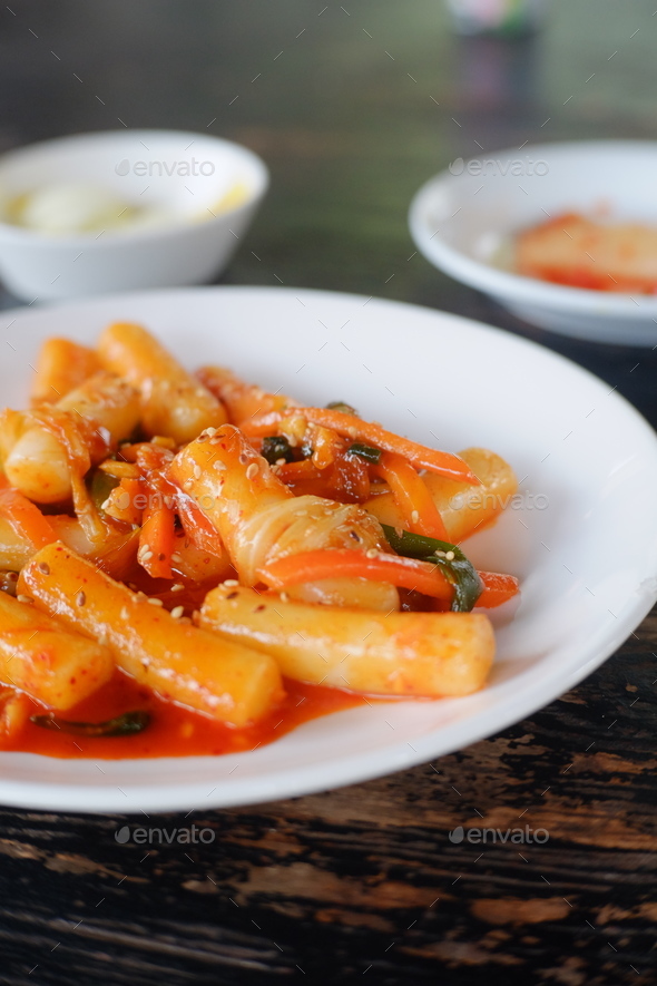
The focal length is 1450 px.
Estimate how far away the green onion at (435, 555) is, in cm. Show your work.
Edges: (388, 525), (470, 611)
Physical span: about 3.1 cm
Apparent span = sqrt((470 - 388)^2 + (611 - 525)^2) = 119 px
Depth = focal length * physical span / apparent span = 1450 * 3.1 / 119 = 37.8 cm
